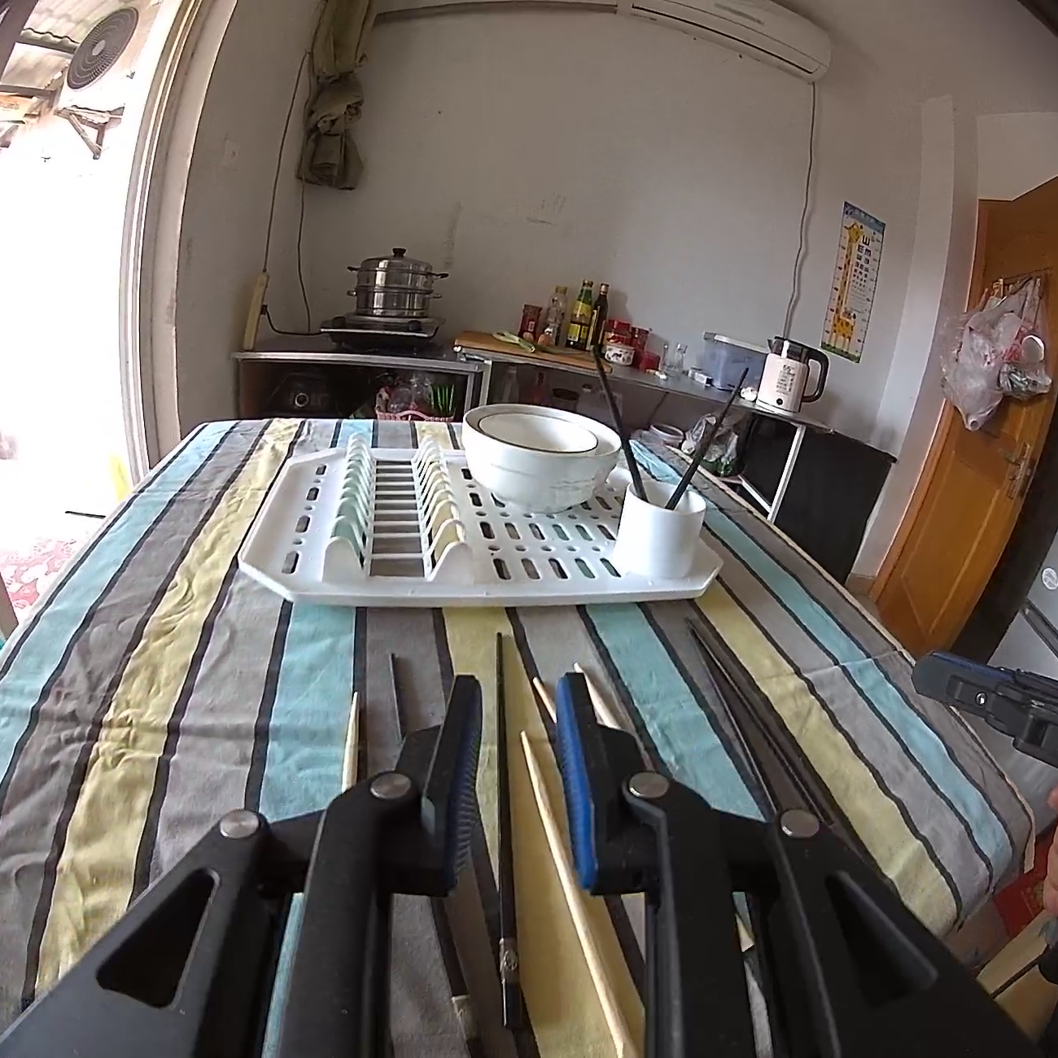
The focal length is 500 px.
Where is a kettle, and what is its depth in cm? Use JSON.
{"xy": [793, 375], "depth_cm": 128.6}
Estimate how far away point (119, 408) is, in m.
0.940
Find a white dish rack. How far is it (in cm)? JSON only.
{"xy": [483, 591], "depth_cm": 34.9}
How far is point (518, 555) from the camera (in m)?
0.406
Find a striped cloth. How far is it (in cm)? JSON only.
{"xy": [158, 652], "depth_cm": 25.0}
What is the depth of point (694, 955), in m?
0.043
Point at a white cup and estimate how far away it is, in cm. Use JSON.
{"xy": [662, 530], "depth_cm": 37.7}
